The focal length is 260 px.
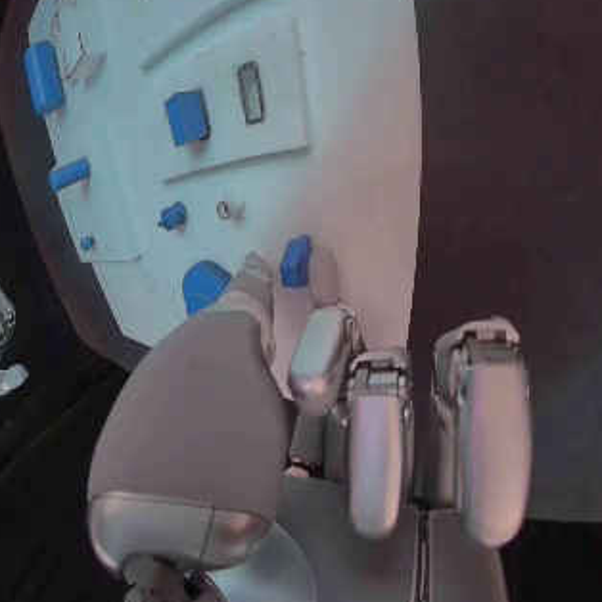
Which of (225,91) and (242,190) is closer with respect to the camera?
(225,91)

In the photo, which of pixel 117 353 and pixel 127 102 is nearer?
pixel 127 102

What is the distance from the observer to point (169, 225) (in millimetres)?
173

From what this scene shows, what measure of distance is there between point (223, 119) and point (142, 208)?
0.373ft

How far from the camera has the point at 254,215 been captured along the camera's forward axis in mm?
162

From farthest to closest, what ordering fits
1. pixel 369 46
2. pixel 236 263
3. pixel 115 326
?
1. pixel 115 326
2. pixel 236 263
3. pixel 369 46

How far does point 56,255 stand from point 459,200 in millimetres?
565

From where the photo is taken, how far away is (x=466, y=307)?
13.4 cm

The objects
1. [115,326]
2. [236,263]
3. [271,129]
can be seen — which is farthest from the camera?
[115,326]

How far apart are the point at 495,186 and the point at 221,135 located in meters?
0.15

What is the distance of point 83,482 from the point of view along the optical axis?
460 millimetres

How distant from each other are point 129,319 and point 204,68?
0.919ft

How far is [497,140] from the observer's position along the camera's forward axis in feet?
0.31

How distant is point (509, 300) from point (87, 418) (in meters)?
0.93

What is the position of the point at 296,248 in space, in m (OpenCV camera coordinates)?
(-0.003, -0.023, 0.143)

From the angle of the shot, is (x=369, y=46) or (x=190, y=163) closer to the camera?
(x=369, y=46)

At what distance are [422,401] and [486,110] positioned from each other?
14.9 cm

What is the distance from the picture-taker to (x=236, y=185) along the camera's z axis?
157mm

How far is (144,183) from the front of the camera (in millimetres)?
181

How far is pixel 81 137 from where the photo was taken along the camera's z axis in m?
0.18

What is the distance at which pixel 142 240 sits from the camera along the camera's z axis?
0.711ft

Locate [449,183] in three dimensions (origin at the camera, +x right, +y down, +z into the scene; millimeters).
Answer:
(73, -47, 113)

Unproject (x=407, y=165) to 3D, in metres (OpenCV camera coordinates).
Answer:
(0.052, -0.053, 0.117)
